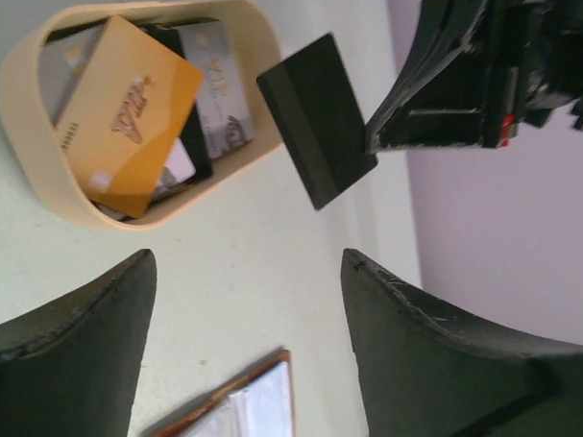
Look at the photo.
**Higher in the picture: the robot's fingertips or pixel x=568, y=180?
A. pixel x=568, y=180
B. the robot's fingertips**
A

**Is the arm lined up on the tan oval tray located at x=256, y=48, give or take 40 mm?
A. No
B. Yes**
B

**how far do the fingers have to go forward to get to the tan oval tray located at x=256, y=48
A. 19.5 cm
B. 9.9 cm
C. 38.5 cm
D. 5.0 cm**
A

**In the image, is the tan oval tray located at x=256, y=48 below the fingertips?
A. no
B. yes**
A

